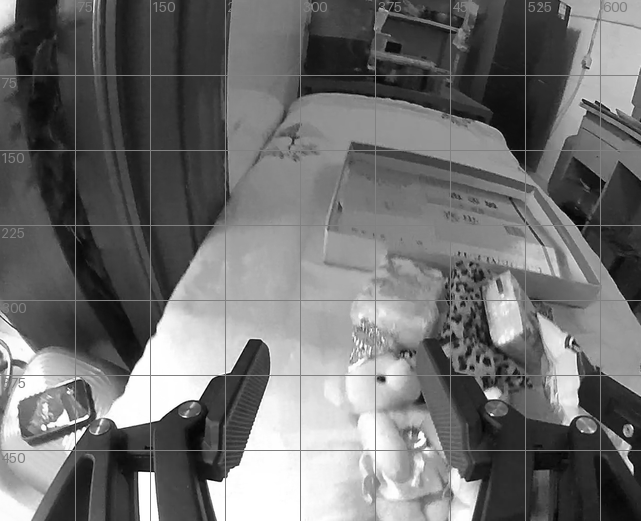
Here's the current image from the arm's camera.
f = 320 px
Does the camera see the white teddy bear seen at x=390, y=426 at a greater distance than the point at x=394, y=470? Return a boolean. true
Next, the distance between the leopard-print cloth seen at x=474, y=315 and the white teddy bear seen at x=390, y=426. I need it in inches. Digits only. 4.0
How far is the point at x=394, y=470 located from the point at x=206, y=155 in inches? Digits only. 11.2
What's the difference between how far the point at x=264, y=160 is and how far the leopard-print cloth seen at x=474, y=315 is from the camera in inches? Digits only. 9.6
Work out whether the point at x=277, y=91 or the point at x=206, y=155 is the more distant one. point at x=277, y=91
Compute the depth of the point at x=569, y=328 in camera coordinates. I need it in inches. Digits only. 9.7
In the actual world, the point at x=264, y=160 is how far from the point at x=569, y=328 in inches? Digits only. 17.1
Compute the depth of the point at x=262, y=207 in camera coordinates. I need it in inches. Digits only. 13.6
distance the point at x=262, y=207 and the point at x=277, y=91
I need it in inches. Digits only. 15.9
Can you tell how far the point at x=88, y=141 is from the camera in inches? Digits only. 8.7
